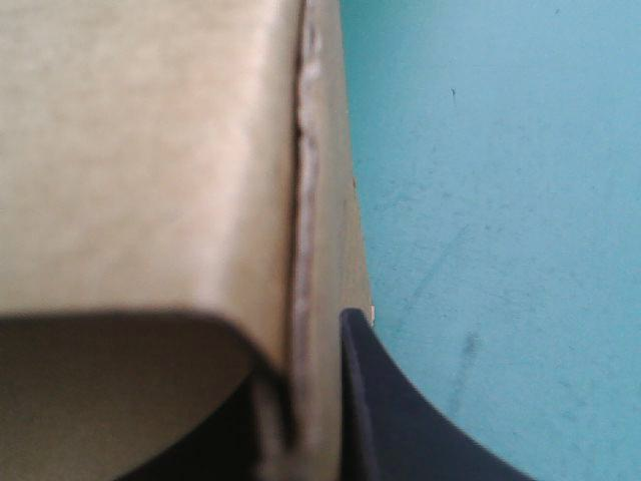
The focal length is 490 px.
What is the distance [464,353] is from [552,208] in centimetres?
8.2

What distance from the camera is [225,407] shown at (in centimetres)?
7.8

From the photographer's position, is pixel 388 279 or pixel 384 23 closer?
pixel 388 279

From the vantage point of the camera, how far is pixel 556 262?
0.225 metres

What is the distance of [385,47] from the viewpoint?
0.301 m

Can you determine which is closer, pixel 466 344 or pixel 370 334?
pixel 370 334

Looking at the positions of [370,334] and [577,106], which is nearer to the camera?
[370,334]

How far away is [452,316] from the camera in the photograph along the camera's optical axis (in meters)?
0.222

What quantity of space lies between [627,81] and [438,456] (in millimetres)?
267

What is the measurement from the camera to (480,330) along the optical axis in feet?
0.713

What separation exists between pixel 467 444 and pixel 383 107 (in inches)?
9.15

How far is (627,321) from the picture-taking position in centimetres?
21.0

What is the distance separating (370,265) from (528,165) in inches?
3.72

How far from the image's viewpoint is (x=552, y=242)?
230 millimetres

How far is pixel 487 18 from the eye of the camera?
298 mm

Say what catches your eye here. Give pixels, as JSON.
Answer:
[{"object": "doubled wall", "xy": [151, 151]}]

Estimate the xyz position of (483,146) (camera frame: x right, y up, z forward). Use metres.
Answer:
(0.085, 0.037, 0.259)

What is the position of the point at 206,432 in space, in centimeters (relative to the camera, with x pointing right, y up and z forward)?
(-1.6, -3.0, 7.0)
